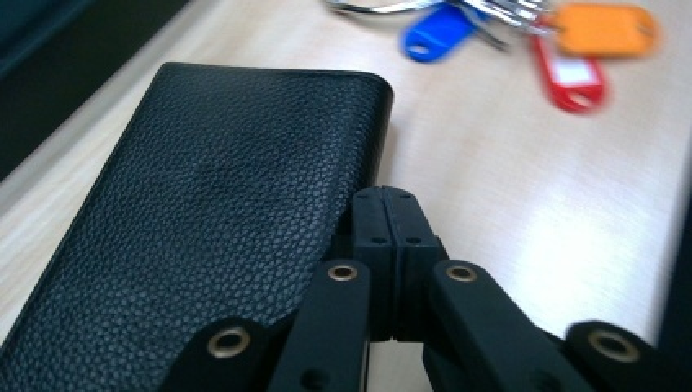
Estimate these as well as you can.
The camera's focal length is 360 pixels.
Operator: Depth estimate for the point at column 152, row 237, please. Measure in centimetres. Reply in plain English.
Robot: The camera sees the point at column 152, row 237 at a depth of 9.5 centimetres.
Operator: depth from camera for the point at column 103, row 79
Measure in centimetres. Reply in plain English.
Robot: The point at column 103, row 79 sits 16.3 centimetres from the camera.
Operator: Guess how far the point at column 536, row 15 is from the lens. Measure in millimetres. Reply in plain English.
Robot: The estimated depth of the point at column 536, row 15 from the camera is 148 millimetres.
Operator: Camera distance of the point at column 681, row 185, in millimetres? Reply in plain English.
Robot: In this image, the depth of the point at column 681, row 185 is roughly 119 millimetres.
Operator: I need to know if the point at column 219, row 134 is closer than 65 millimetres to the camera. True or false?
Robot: False.
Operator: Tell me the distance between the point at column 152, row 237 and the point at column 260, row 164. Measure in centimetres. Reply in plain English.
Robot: Straight-line distance, the point at column 152, row 237 to the point at column 260, row 164: 3.5 centimetres.
